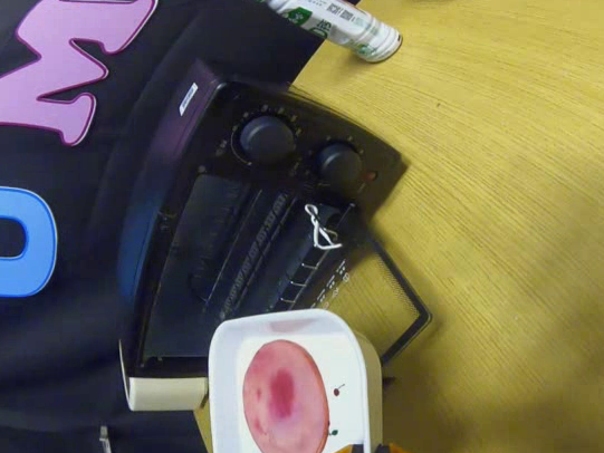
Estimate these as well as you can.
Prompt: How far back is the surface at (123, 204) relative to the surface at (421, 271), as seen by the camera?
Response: about 17.0 in

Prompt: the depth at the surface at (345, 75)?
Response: about 18.9 in

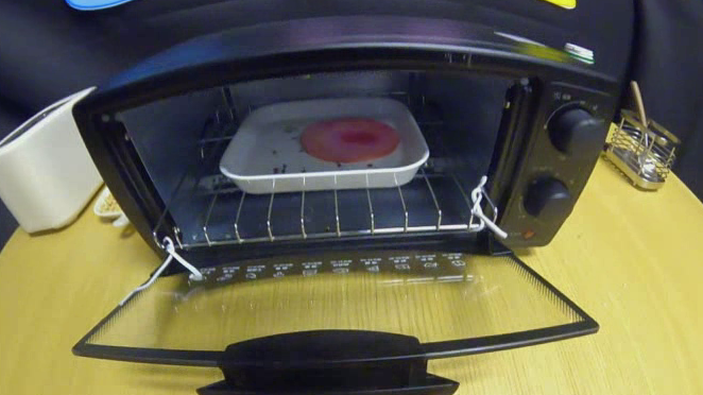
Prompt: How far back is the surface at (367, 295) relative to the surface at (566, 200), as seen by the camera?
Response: about 1.5 in

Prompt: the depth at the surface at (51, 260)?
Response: about 11.7 in

